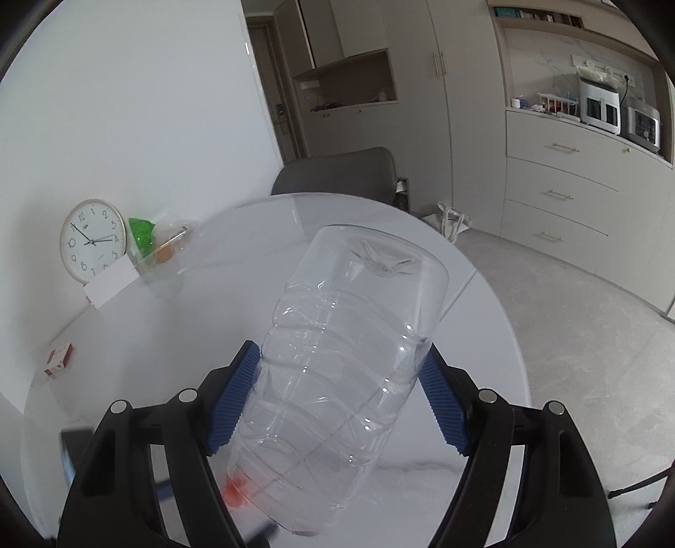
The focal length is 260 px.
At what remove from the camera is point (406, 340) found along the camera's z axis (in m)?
0.13

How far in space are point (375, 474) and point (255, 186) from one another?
3.101 feet

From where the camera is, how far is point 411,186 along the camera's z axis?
190.4 centimetres

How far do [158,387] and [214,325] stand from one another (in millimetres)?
142

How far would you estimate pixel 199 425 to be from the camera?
0.06 metres

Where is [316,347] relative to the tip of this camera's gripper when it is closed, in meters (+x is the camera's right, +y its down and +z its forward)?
(-0.013, 0.003, 0.015)

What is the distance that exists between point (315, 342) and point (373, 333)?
0.111 ft

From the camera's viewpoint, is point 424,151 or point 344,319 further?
point 424,151

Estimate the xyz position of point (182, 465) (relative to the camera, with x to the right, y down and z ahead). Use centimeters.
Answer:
(-3.8, 4.6, 4.3)

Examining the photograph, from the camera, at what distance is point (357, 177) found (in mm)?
780

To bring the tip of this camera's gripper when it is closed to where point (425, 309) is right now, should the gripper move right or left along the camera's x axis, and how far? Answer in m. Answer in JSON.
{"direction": "right", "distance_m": 0.047}

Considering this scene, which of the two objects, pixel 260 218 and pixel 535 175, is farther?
pixel 535 175

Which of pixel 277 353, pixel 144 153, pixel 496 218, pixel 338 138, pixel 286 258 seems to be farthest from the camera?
pixel 338 138

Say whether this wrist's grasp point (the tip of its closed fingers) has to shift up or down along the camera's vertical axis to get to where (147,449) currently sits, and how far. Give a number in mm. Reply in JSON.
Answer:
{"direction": "down", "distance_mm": 21}

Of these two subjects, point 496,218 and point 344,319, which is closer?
point 344,319

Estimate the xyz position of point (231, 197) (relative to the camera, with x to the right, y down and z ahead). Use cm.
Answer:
(-37.8, -28.8, 84.5)

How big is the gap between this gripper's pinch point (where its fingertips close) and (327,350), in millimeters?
16

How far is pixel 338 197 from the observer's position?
2.296 ft

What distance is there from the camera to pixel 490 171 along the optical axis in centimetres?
135.0

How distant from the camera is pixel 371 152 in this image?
2.542ft

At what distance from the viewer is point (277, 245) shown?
0.55 m

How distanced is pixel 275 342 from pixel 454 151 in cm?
178.4

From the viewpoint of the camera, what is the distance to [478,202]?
1553 mm

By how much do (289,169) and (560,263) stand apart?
174.1 cm

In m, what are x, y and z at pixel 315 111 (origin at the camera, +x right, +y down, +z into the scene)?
(-0.211, -1.603, 2.121)

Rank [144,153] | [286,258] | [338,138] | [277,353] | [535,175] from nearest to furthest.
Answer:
[277,353]
[286,258]
[144,153]
[535,175]
[338,138]

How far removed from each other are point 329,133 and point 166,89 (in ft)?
6.19
